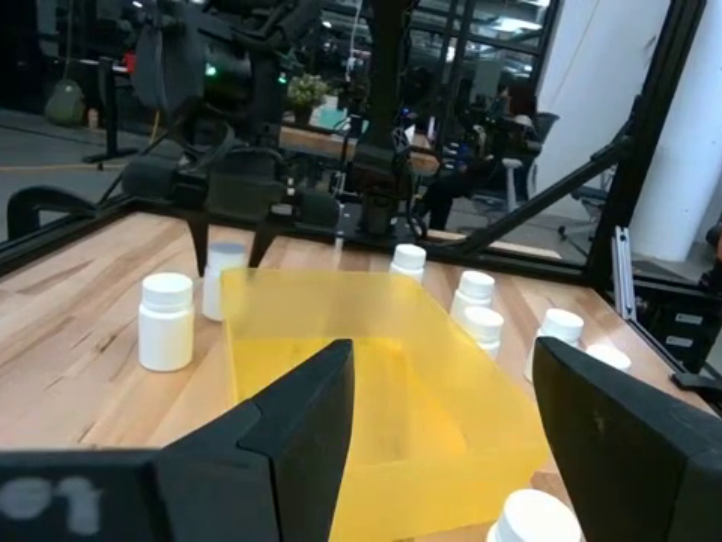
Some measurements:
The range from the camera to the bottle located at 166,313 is thirty-six centimetres.
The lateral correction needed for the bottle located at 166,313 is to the left.
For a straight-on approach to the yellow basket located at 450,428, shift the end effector three centimetres to the right and nineteen centimetres down.
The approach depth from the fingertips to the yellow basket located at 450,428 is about twenty-three centimetres.
